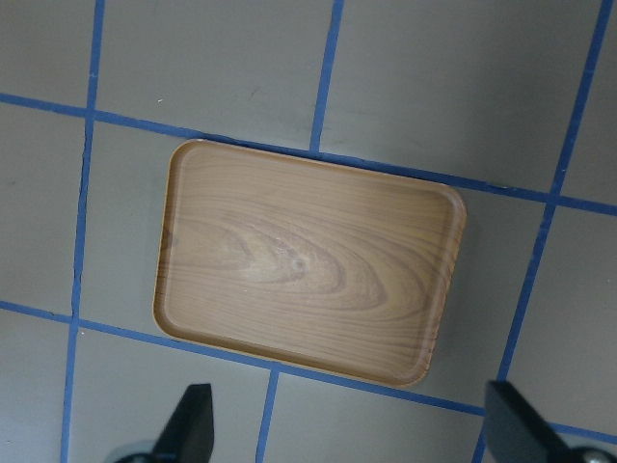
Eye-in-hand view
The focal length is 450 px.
The photo places the spot at <566, 151> at a depth of 43.0 centimeters.
The photo places the spot at <110, 180> at a depth of 48.5 centimeters.
The photo places the spot at <315, 420> at a depth of 51.0 centimeters.
The photo places the spot at <102, 226> at a depth of 49.5 centimeters.
The photo places the spot at <206, 344> at a depth of 50.3 centimeters.
